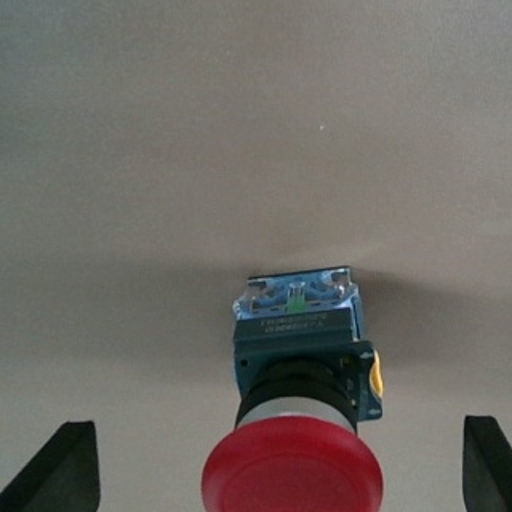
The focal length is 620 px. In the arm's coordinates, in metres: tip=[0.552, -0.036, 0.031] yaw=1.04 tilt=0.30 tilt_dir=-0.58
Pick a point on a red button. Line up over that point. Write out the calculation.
Red button: pixel (292, 488)
Spot straight below the gripper: (284, 433)
Error right in the picture ≈ 0.004 m
Error up in the picture ≈ 0.016 m (measured in the arm's xy plane; from this camera angle, the point appears below the landing spot)
Picture right, in the arm's axes = (cos(yaw), sin(yaw)) = (cos(1.04), sin(1.04)) = (0.506, 0.862)
Picture up, in the arm's axes = (-sin(yaw), cos(yaw)) = (-0.862, 0.506)
Move = error right × picture right + error up × picture up = 0.004 × (0.506, 0.862) + 0.016 × (-0.862, 0.506) = (-0.012, 0.012) m
Goal = tip + move = (0.552, -0.036) + (-0.012, 0.012) = (0.540, -0.024) m
Distance to move = √((-0.012)² + 0.012²) = 0.017 m
Lined up before moving (within 0.02 m)? 0.017 < 0.02, so yes
